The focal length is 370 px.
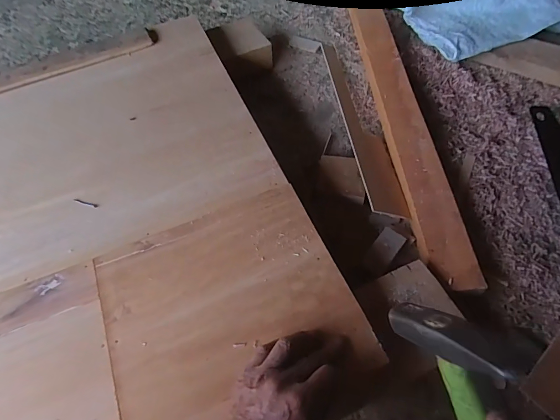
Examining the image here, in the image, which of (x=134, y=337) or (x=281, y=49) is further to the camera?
(x=281, y=49)

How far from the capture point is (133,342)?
0.414 m

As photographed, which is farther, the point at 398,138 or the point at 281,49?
the point at 281,49

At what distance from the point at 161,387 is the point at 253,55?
0.618m

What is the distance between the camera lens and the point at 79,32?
0.918m

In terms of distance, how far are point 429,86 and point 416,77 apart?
33 mm

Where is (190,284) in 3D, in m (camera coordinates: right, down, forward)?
(-0.109, 0.091, 0.447)

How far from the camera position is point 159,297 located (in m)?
0.443

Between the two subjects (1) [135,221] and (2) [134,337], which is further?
(1) [135,221]

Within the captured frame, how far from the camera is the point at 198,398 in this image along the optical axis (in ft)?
1.239

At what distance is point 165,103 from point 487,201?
545 mm

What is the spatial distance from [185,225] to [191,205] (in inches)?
1.27

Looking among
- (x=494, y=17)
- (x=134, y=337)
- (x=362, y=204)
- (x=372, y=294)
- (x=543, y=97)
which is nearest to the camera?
(x=134, y=337)

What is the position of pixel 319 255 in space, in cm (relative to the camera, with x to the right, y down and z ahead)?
(4.9, 5.6, 45.5)

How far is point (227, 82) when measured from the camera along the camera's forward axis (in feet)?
2.082

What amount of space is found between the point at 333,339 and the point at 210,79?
47.8 cm

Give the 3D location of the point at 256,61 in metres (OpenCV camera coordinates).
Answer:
(-0.048, -0.305, 0.752)

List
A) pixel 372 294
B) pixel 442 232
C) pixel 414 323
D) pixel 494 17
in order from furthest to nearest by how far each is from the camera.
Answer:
pixel 494 17 > pixel 442 232 > pixel 372 294 > pixel 414 323

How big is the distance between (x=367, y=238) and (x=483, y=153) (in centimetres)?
27.7

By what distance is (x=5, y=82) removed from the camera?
65.5 centimetres

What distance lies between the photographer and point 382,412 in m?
0.459

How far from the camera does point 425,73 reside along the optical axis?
738 mm

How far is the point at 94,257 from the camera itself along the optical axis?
0.474m
